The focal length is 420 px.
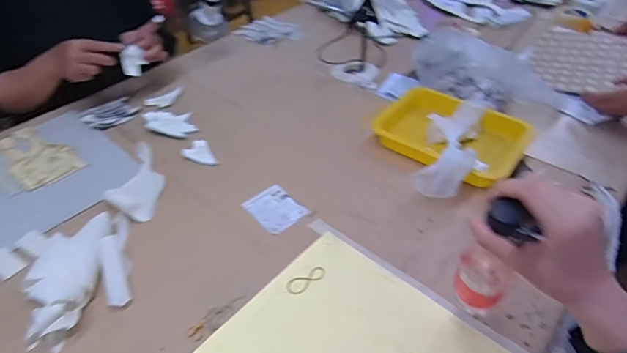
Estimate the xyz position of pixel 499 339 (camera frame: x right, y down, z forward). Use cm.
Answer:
(22.8, 20.0, 51.3)

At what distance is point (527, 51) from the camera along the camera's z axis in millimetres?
1139

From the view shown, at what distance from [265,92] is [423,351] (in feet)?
2.063

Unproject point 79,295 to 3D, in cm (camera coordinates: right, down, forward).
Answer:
(-29.6, 15.0, 52.9)

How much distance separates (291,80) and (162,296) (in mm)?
585

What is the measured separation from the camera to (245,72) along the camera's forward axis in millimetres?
991

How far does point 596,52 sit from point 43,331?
50.82 inches

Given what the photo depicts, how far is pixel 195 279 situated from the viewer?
577 mm

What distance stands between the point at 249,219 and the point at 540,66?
87.0 cm

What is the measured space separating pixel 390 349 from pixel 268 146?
1.383 ft

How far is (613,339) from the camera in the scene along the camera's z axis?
1.132 feet

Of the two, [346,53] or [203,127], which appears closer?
[203,127]

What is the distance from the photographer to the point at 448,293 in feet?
1.817

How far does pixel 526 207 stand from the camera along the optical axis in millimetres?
337

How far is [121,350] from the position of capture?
1.665 feet

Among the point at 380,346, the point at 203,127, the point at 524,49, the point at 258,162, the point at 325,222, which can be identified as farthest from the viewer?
the point at 524,49

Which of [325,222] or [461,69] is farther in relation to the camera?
[461,69]

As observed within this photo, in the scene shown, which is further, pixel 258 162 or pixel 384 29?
pixel 384 29

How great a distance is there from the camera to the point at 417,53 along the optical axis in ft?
3.202

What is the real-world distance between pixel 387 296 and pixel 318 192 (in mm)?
214

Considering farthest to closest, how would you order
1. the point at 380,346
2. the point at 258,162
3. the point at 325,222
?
1. the point at 258,162
2. the point at 325,222
3. the point at 380,346

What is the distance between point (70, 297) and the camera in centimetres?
52.1

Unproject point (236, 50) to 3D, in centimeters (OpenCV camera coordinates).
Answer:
(-19.8, -32.4, 107.2)
